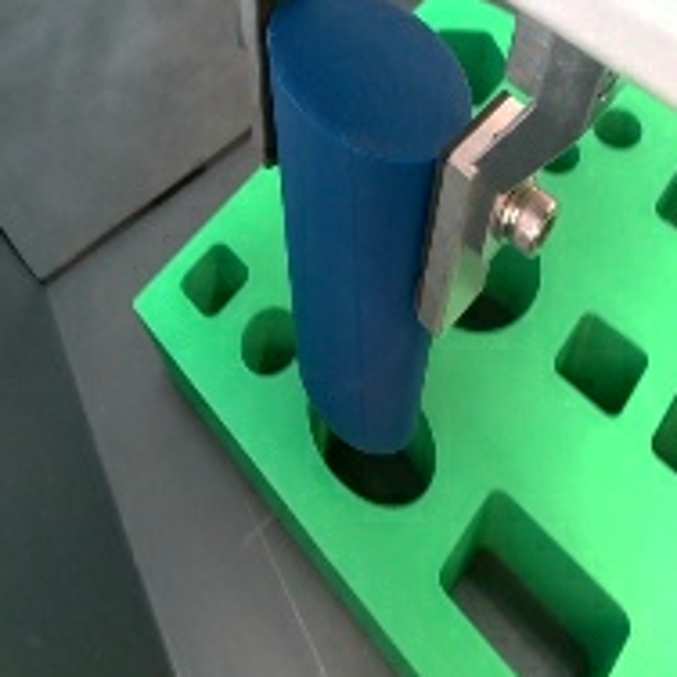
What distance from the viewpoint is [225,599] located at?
0.802 feet

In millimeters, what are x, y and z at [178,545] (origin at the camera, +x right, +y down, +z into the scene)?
(-73, 71, 257)

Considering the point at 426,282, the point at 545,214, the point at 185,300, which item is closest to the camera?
the point at 545,214

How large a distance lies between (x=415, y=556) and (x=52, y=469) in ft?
0.524

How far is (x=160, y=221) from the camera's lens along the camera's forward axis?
346mm

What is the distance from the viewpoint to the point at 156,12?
33.7cm

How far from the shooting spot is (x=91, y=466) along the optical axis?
272 millimetres

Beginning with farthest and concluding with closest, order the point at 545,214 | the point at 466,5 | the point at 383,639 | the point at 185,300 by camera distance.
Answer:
the point at 466,5
the point at 185,300
the point at 383,639
the point at 545,214

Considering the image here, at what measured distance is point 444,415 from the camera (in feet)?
0.705

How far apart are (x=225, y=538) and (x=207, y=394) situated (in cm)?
5.6

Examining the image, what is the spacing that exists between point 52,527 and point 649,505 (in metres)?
0.222

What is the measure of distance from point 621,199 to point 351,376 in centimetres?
15.5

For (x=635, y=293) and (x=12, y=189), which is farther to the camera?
(x=12, y=189)

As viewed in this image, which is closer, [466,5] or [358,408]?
[358,408]

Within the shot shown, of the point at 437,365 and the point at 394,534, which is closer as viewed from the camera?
the point at 394,534

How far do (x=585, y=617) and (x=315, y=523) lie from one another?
10.0 cm

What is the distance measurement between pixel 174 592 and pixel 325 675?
0.238 ft

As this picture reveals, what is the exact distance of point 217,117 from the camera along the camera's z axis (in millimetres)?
356

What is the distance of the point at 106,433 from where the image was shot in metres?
0.287

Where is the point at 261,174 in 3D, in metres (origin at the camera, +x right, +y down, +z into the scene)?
(-0.039, -0.062, 0.283)

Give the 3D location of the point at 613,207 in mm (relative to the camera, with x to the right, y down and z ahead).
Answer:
(120, -43, 246)

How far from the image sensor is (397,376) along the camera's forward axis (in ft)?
0.545

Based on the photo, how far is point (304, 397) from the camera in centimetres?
22.6
